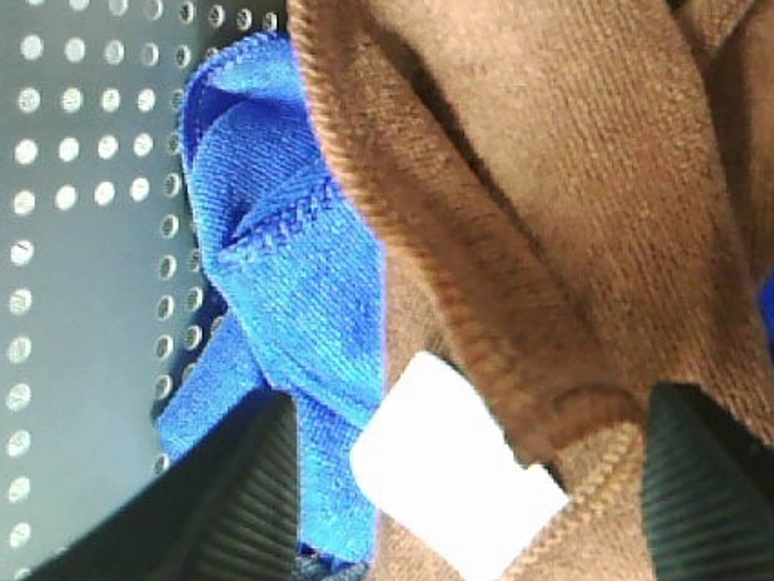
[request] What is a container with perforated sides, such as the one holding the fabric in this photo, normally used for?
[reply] Holding or storing items, such as laundry.
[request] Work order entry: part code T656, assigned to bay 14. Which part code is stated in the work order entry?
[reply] T656
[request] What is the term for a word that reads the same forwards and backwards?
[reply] A palindrome.
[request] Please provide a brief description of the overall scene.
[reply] Brown and blue fabric items lie in a grey container with perforated sides. A plain white patch, possibly a label, is visible on the brown fabric. Two dark, ridged gripper fingers extend into view from the lower part of the image.
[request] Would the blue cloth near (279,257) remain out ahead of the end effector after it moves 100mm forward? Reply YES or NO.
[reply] NO
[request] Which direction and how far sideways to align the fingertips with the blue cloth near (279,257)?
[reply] Seen from the wrist camera, the blue cloth near (279,257) is offset from the fingertips by 38mm to the left.
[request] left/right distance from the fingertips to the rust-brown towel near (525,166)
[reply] The left-right offset of the rust-brown towel near (525,166) with respect to the end effector is 10mm to the right.
